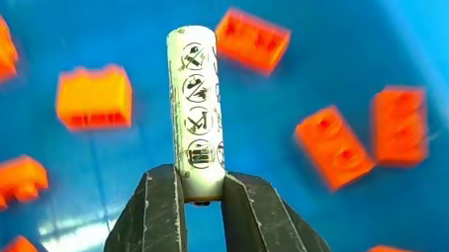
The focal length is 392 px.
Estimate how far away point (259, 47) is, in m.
0.182
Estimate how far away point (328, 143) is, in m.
0.163
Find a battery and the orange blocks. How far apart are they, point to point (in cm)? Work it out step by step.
Battery: at (196, 112), depth ≈ 10.7 cm
Orange blocks: at (95, 96), depth ≈ 17.9 cm
Difference across the image ≈ 4.6 cm
Depth difference = 17.9 - 10.7 = 7.2 cm
Total distance = sqrt(difference across the image^2 + depth difference^2) = sqrt(4.6^2 + 7.2^2) = 8.5 cm
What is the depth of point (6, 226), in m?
0.183
